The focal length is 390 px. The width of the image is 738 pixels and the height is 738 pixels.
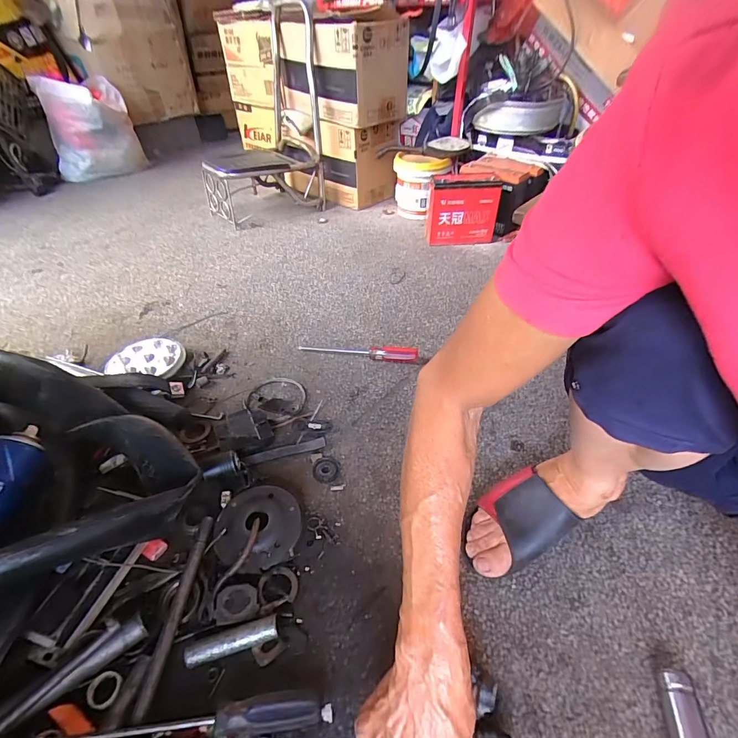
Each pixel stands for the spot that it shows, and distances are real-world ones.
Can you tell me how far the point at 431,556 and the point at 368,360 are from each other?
0.477m

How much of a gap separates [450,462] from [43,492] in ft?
1.569

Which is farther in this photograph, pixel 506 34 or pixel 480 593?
pixel 506 34

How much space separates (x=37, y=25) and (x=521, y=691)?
80.33 inches

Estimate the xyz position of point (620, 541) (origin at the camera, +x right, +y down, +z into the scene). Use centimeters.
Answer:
(31.4, 21.5, 48.0)

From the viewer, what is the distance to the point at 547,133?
1093 millimetres

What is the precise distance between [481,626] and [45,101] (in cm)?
187.7

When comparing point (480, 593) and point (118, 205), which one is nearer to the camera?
point (480, 593)

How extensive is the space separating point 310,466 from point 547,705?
14.52 inches

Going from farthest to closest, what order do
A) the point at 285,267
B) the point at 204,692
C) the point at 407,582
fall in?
the point at 285,267 > the point at 204,692 > the point at 407,582

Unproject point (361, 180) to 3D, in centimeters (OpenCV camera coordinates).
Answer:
(-2.4, -60.4, 123.6)

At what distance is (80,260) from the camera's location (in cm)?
103.8

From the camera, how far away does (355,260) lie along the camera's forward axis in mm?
1046

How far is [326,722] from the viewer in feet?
1.180

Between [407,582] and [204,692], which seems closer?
[407,582]

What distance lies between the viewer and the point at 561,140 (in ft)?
3.583

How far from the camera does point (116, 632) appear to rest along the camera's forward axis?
1.235 ft

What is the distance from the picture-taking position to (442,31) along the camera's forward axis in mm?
943

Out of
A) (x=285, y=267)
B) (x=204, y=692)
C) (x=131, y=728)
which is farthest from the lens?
(x=285, y=267)

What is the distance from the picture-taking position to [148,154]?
166.9 centimetres

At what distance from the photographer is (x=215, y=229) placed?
1.182 metres

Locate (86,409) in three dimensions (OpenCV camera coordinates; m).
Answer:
(-0.396, 0.057, 0.539)
